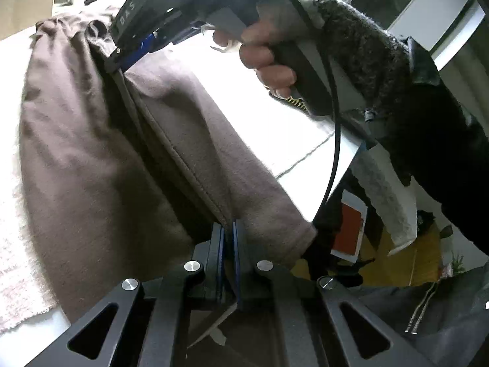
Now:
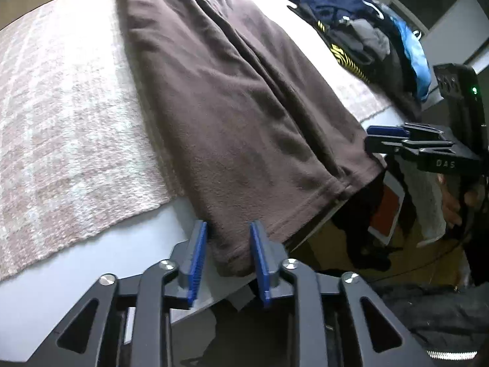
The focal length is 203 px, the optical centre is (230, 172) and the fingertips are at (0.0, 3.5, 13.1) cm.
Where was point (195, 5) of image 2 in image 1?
[87, 58]
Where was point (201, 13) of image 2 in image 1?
[89, 71]
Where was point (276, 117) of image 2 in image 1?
[149, 208]
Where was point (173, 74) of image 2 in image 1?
[41, 168]
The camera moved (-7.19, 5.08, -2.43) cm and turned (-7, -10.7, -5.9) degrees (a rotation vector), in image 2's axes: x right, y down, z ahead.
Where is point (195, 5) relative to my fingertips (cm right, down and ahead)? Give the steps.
Same point in image 1: (87, 58)
Lens distortion: too large to triangulate
Estimated depth ≈ 18.7 cm
Right of the camera ≈ -4.3 cm
Down from the camera ≈ -20.9 cm
From the fingertips = (right, down, depth) - fingertips = (-4.3, -20.9, 18.7) - (0.0, 3.5, 13.1) = (-4.3, -24.4, 5.6) cm
Is that point where the fingertips would close? no
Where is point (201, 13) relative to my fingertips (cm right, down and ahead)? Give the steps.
Same point in image 1: (89, 71)
Lens distortion: too large to triangulate
Estimated depth ≈ 18.3 cm
Right of the camera ≈ -3.4 cm
Down from the camera ≈ -18.6 cm
From the fingertips = (right, down, depth) - fingertips = (-3.4, -18.6, 18.3) - (0.0, 3.5, 13.1) = (-3.4, -22.1, 5.2) cm
Is that point where the fingertips would close? no
